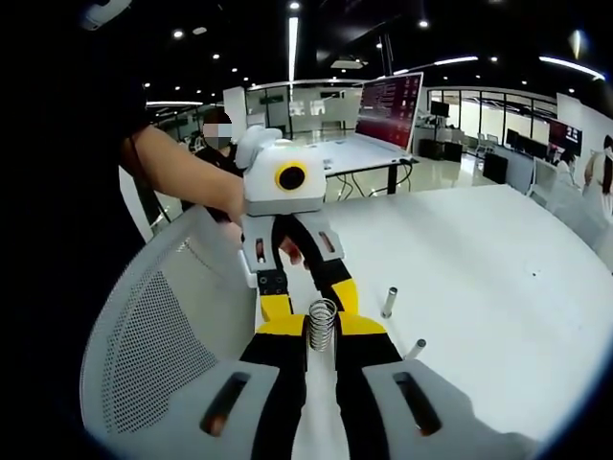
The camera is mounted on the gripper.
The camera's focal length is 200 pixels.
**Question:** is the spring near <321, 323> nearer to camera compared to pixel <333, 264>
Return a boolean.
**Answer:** true

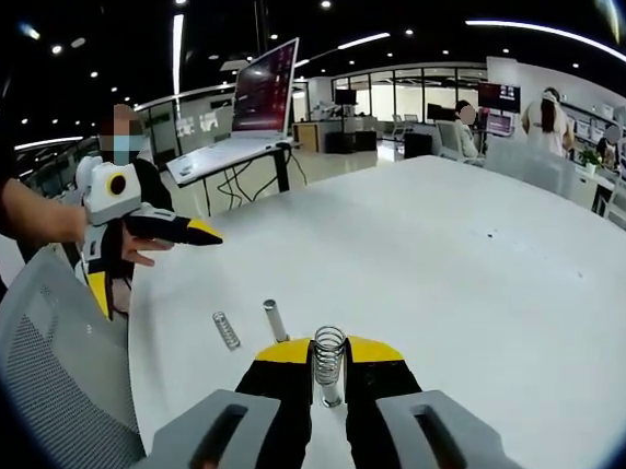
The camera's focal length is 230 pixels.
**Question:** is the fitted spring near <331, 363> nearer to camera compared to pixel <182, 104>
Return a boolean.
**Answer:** true

